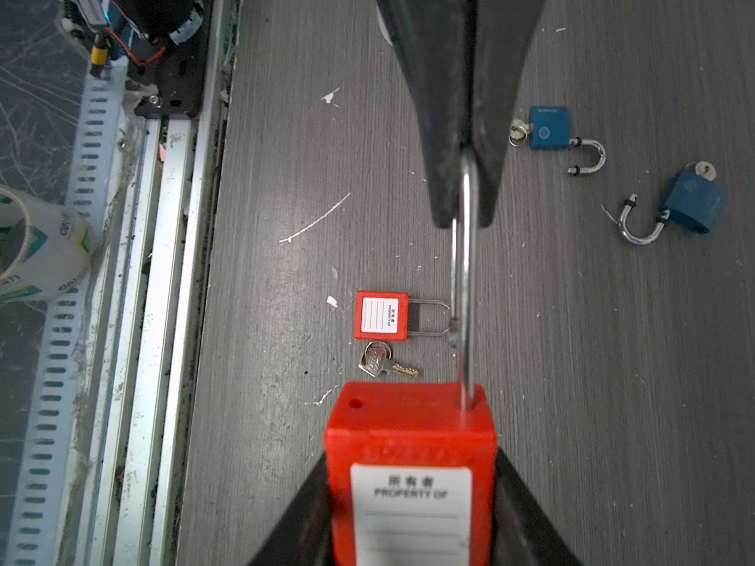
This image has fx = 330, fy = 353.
1. Would the loose key near (384, 365) need a longer hook than the red padlock near (411, 435) to pull it in to the camera?
yes
2. To bring the camera into contact with one of the red padlock near (411, 435) or the loose key near (384, 365), which needs less travel?
the red padlock
